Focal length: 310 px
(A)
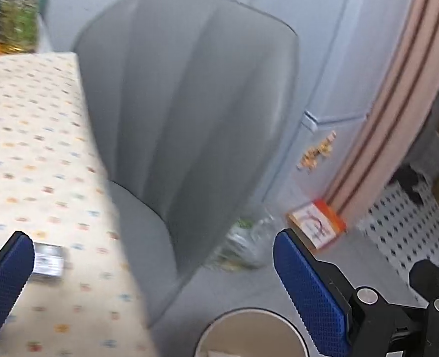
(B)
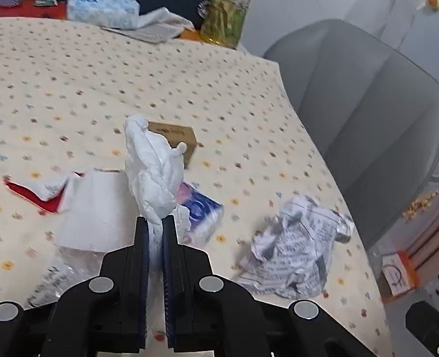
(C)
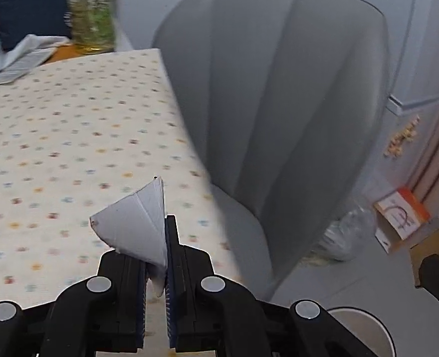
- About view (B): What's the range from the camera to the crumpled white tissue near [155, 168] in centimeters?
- The photo places the crumpled white tissue near [155, 168] at a depth of 12.0 cm.
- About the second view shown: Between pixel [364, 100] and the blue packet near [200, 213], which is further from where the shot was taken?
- Of the pair the blue packet near [200, 213] and pixel [364, 100], the one farther out is pixel [364, 100].
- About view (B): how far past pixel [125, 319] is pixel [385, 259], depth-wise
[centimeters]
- Taking pixel [125, 319] as the reference, pixel [385, 259] is farther away by 118.4 cm.
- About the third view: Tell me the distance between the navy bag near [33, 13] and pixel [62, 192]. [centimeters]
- Measured point to point, the navy bag near [33, 13] and pixel [62, 192] are 45.3 cm apart.
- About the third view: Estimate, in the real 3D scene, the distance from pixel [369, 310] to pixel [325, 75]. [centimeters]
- Measured point to point, pixel [369, 310] and pixel [325, 75] are 88.4 cm apart.
